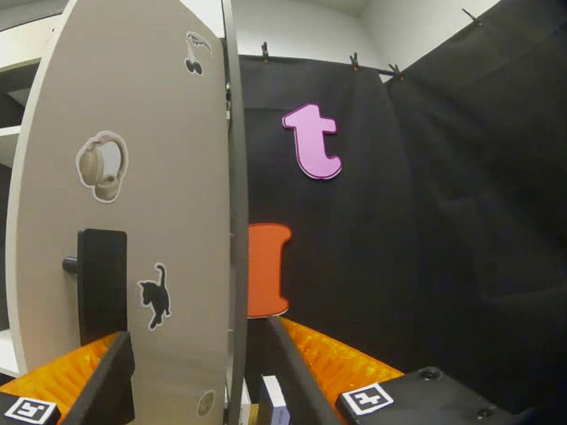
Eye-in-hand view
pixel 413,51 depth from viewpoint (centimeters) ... 130
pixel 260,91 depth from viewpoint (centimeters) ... 88
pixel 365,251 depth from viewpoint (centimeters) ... 88
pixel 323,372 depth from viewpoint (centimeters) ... 10
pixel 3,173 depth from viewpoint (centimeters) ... 42
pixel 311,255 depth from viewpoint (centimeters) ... 83
